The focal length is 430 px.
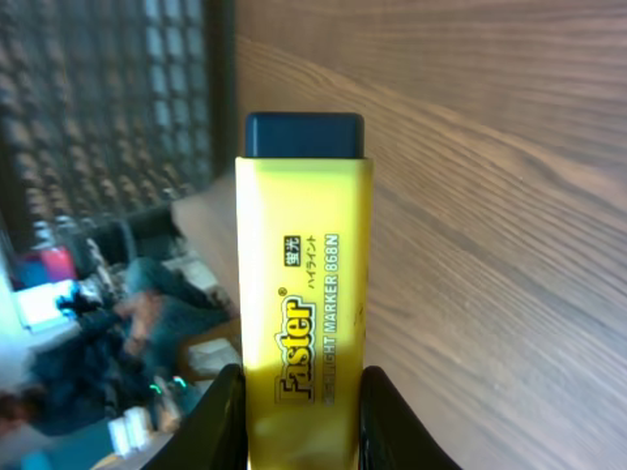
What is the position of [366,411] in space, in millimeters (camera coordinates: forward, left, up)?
(76, -9, -32)

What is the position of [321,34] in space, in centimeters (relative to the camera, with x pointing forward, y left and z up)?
(35.7, -0.7, 17.0)

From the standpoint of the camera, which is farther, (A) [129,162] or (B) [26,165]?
(A) [129,162]

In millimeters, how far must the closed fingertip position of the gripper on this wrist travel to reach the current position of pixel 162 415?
422

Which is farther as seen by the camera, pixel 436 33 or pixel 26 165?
pixel 26 165

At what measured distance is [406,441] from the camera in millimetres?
61

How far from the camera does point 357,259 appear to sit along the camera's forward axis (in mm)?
77

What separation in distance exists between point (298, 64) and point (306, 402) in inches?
14.52

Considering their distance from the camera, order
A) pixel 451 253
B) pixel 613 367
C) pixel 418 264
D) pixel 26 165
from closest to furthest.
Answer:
pixel 613 367
pixel 451 253
pixel 418 264
pixel 26 165

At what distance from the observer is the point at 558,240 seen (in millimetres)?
232

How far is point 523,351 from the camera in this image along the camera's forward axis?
0.266 m

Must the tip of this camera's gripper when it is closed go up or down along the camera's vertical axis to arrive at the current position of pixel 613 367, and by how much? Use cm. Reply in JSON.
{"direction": "down", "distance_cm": 3.5}

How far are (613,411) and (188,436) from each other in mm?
254

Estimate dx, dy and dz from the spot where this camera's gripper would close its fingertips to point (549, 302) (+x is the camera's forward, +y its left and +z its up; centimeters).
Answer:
(15.0, -13.7, -0.4)

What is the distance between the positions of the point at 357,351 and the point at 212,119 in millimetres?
469

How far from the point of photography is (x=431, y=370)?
341 millimetres

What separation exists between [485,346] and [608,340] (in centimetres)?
8.0

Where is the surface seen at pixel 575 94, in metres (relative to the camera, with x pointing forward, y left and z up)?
(0.208, -0.129, 0.069)

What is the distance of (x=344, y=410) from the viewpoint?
0.266 feet

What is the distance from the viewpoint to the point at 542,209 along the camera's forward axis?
0.771 ft

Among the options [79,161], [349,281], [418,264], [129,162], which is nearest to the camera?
[349,281]

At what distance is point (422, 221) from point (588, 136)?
12.4 cm

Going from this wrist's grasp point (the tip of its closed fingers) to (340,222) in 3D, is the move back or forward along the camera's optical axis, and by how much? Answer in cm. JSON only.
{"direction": "back", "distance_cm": 2.0}

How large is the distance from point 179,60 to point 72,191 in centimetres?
17.6

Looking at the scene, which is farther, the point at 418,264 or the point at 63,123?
the point at 63,123

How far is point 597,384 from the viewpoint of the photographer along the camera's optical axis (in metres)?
0.232

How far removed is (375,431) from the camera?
0.068 metres
